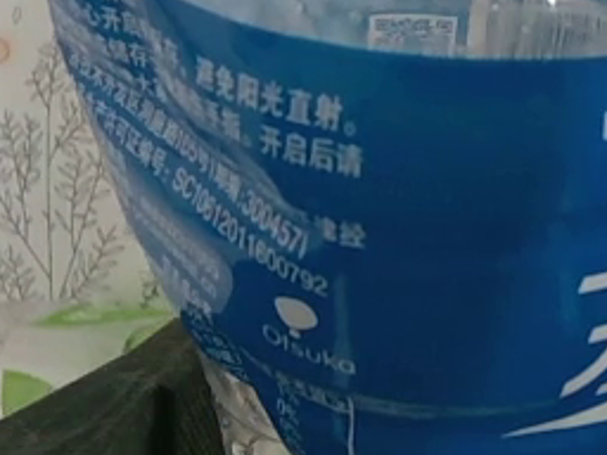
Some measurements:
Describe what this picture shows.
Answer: A close-up of a clear bottle with a blue label printed with white Chinese text, in front of a pale surface with a plant pattern, with something dark and ridged at the lower left.
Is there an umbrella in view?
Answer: No, there is no umbrella in view.
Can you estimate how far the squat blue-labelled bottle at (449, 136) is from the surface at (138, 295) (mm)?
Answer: 300 mm.
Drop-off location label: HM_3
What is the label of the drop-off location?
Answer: HM_3
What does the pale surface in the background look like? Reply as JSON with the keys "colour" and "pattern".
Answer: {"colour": "off-white", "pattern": "plant sprigs and green leaves"}
